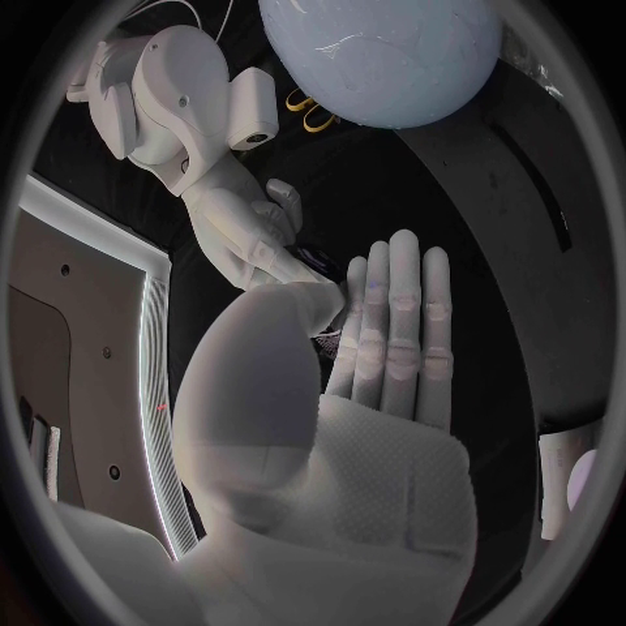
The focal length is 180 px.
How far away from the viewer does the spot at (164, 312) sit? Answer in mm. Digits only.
1132
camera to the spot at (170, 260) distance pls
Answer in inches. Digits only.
49.2
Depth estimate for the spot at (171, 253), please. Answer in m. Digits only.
1.263
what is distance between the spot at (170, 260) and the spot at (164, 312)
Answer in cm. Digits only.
40.6
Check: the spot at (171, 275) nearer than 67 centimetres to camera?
no
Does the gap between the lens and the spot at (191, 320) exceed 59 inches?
no
